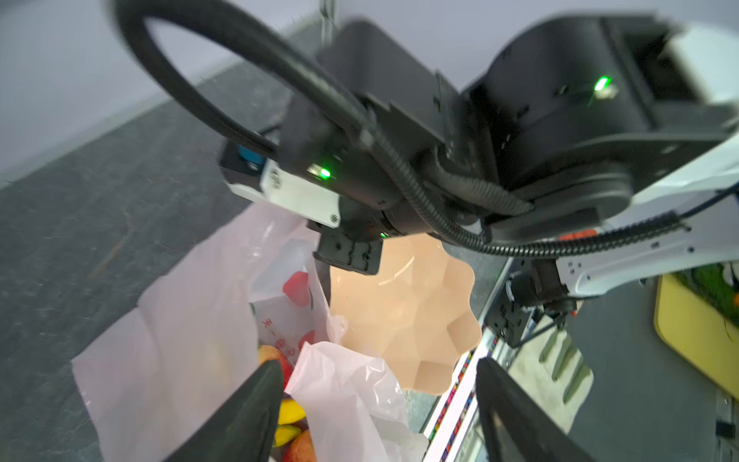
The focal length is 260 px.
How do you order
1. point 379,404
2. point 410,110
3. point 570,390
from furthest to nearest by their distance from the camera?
point 570,390 → point 379,404 → point 410,110

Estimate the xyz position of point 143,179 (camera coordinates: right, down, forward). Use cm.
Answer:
(-39.0, -7.6, 44.0)

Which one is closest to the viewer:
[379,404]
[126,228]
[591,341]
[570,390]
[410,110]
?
[410,110]

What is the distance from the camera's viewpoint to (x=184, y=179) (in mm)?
456

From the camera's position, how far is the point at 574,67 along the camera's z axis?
10.1cm

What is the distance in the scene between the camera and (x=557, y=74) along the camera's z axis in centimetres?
10.3

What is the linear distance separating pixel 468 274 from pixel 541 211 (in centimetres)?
35.0

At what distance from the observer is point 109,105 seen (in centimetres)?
45.9

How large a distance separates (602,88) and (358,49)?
0.293 feet

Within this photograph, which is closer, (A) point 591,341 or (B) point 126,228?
(B) point 126,228

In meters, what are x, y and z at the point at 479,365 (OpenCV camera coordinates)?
(0.036, 0.044, 0.088)

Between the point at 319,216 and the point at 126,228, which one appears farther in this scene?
the point at 126,228

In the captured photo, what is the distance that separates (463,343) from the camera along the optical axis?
16.07 inches

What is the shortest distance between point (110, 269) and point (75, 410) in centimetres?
16.8

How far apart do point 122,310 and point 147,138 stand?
0.931ft

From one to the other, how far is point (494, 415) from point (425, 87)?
0.113m

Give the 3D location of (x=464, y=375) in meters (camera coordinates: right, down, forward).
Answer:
(0.158, 0.239, 0.449)

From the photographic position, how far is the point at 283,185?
0.646 feet

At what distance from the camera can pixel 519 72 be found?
0.379 ft

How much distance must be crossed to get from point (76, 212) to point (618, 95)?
0.630 metres

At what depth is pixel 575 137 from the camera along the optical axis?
94mm

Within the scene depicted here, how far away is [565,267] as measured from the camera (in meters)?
0.374

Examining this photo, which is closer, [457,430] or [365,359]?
[365,359]
